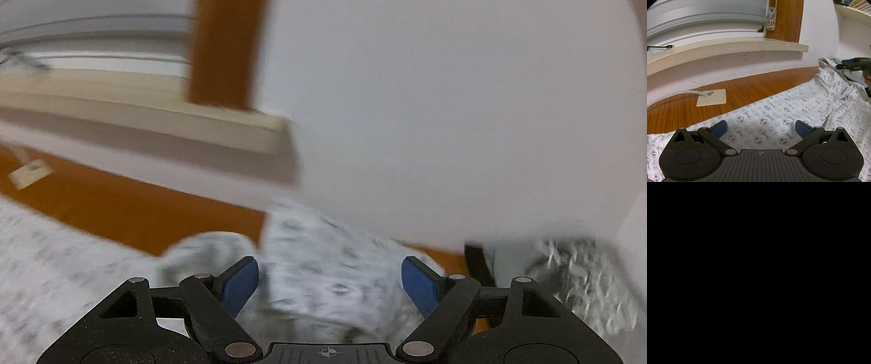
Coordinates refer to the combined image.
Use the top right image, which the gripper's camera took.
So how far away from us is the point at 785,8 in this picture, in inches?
10.0 inches
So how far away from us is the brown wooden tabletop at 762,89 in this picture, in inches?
10.4 inches
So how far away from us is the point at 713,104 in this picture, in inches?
8.0 inches
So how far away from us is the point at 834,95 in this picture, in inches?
9.4 inches
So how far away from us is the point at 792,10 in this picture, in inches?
9.8 inches
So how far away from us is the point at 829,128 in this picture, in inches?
5.8 inches
